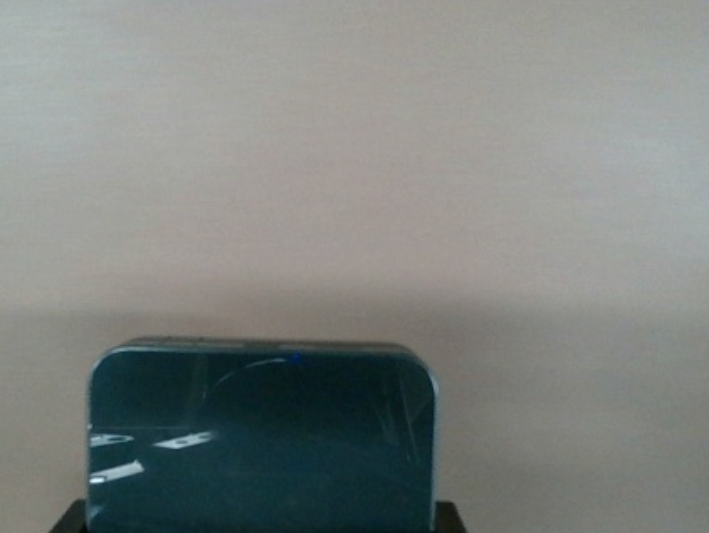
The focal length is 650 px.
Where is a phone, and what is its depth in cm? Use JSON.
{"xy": [261, 471], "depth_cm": 13.6}
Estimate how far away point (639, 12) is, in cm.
21.0
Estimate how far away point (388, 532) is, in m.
0.138
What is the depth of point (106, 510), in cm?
13.7
